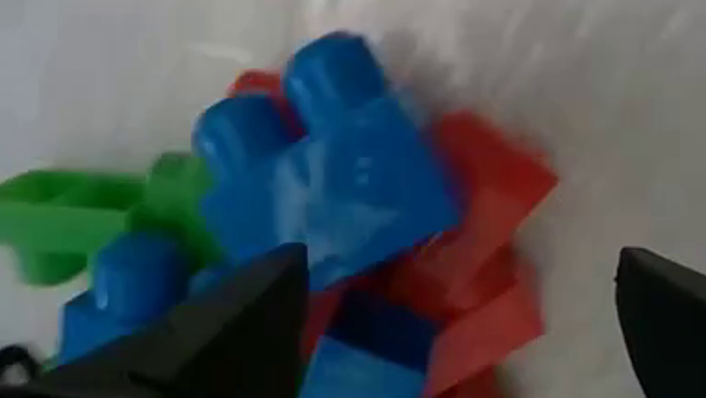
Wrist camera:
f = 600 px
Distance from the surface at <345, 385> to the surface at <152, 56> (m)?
around 0.141m
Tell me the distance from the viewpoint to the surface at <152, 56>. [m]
around 0.228m
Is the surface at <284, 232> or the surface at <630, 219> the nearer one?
the surface at <284, 232>
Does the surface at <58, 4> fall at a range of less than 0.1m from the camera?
no
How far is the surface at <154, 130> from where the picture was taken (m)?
around 0.236m
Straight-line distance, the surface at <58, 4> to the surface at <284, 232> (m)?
around 0.144m
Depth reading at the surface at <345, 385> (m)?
around 0.168m
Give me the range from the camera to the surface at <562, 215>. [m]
around 0.207m
